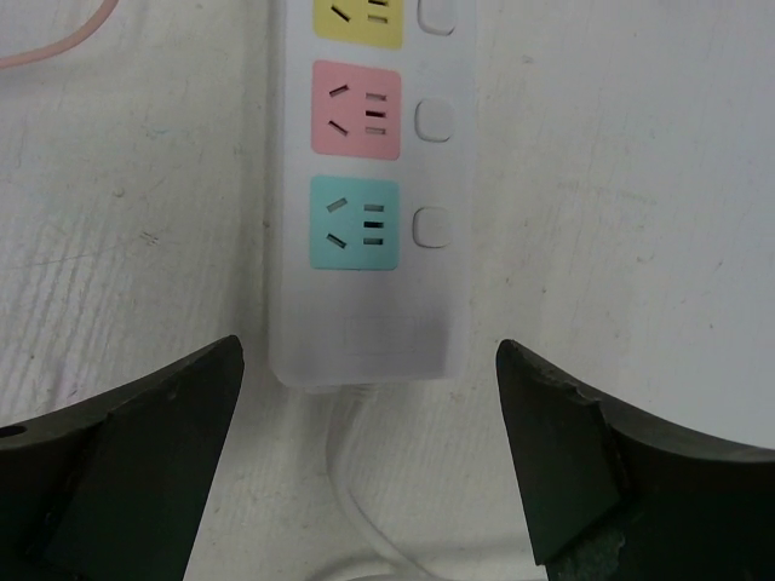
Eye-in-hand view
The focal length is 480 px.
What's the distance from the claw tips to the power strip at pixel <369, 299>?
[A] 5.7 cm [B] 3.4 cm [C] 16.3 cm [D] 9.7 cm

B

